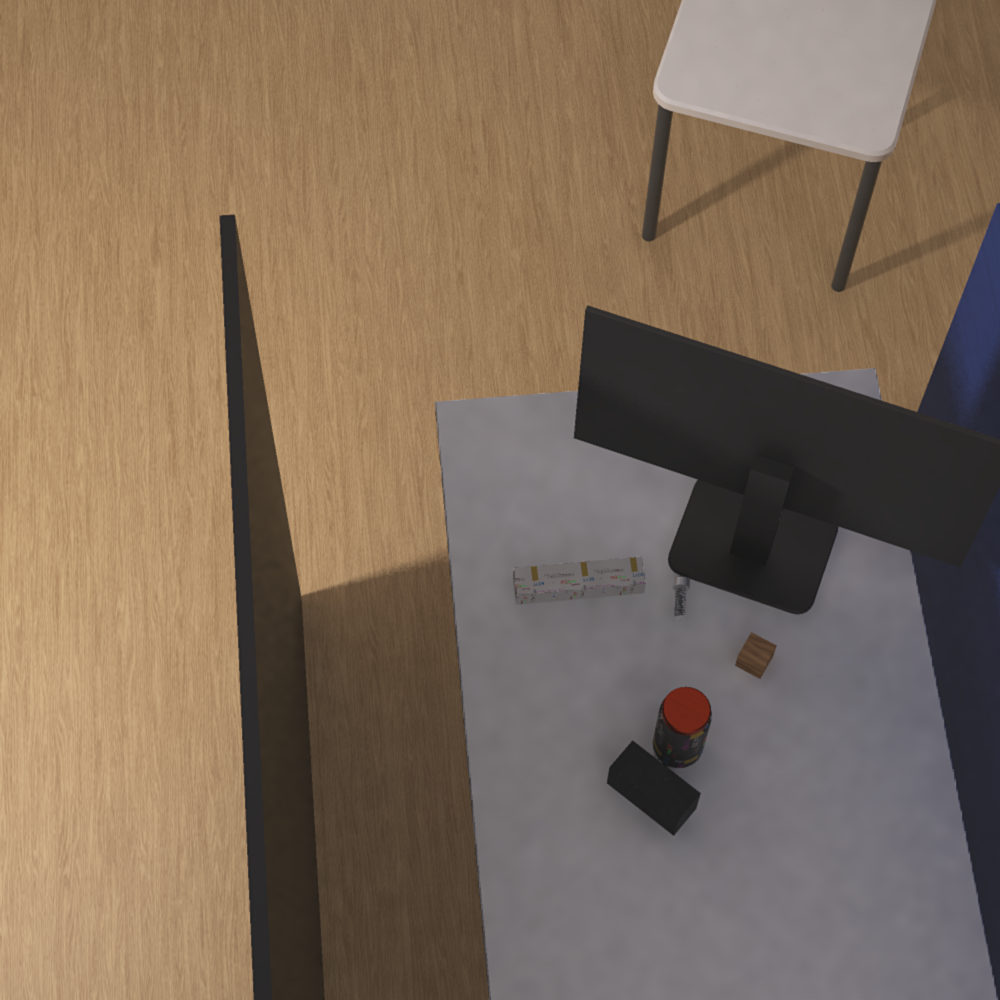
Estimate how far from the lens point (726, 522) is. (in m) Digits only.

3.19

distance from camera to the cube at (755, 655)? (in m) Digits only.

3.07

Estimate how far from the lens the box at (579, 580) is. (in m) Digits only.

3.12

what is distance between the bolt at (680, 596) and the cube at (755, 655)
(in m) Digits only.

0.14

i need the depth for the bolt at (680, 596)
(in m) Digits only.

3.13

Depth estimate for point (799, 656), please. (in m) Digits only.

3.11

